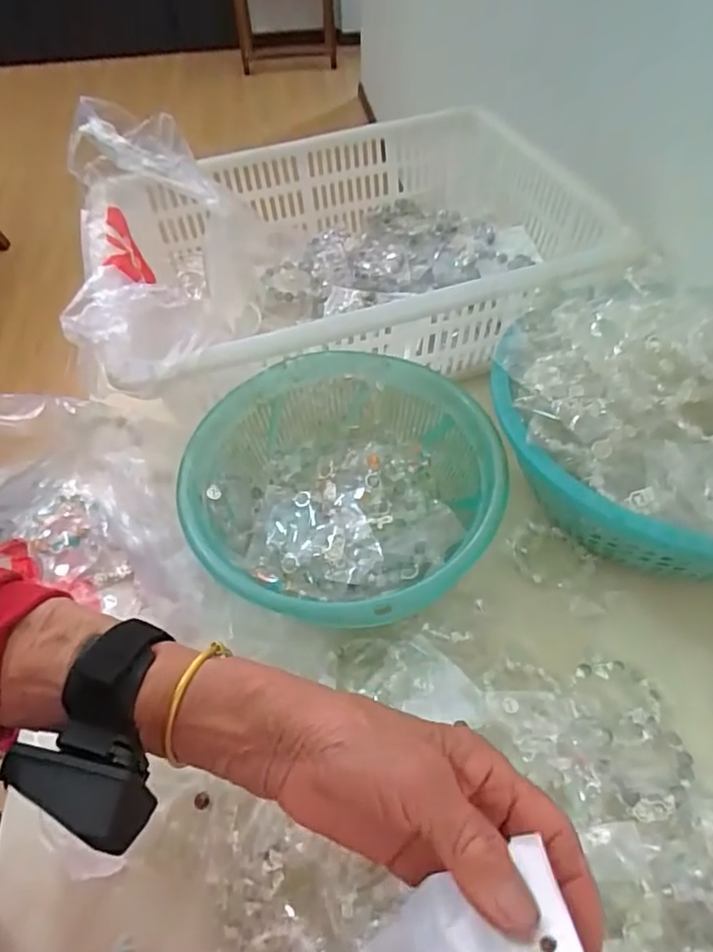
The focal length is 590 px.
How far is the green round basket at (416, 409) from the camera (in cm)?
44.6
